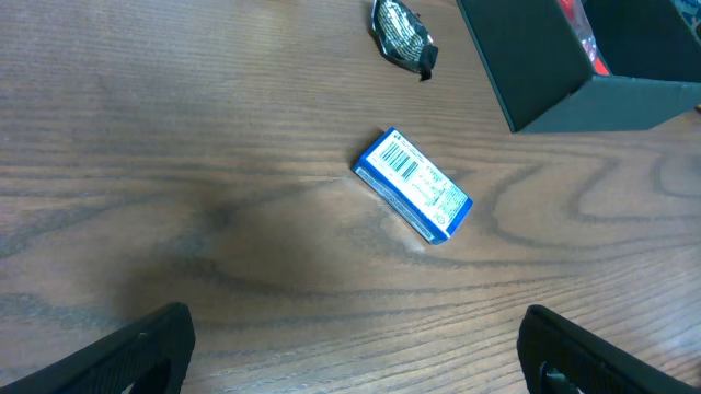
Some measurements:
Operator: Give an estimate of the overall length of the small blue box. [cm]
Robot: 7.5
Operator: The small blue box — how wide is it in reality in cm?
Robot: 3.8
Operator: distance from camera to the small blue box in cm?
Robot: 22.7
